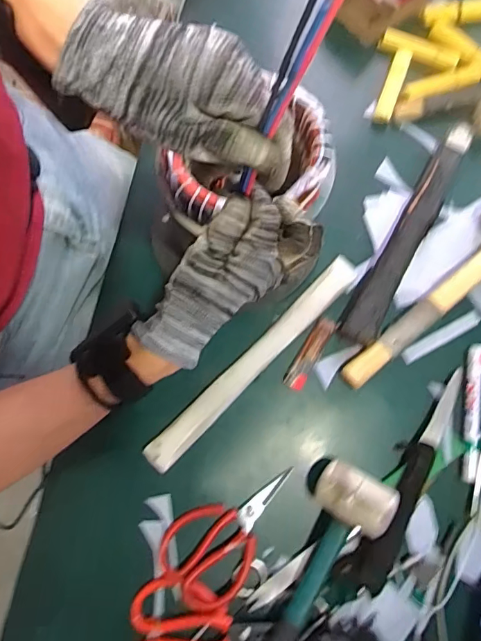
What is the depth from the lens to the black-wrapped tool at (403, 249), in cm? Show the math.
Edge pixels: (465, 124), (350, 343)
Real size parallel to the image plane ≈ 28.7 cm
Apparent size = √((465 − 350)² + (343 − 124)²) = 247 px
Focal length ≈ 450 px
Distance from the camera = focal length × real size ÷ apparent size = 450 × 28.7 ÷ 247 = 52.3 cm
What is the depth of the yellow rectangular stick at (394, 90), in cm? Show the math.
Edge pixels: (405, 49), (379, 122)
Real size parallel to the image plane ≈ 9.8 cm
Apparent size = √((405 − 379)² + (122 − 49)²) = 77 px
Distance from the camera = focal length × real size ÷ apparent size = 450 × 9.8 ÷ 77 = 57.3 cm
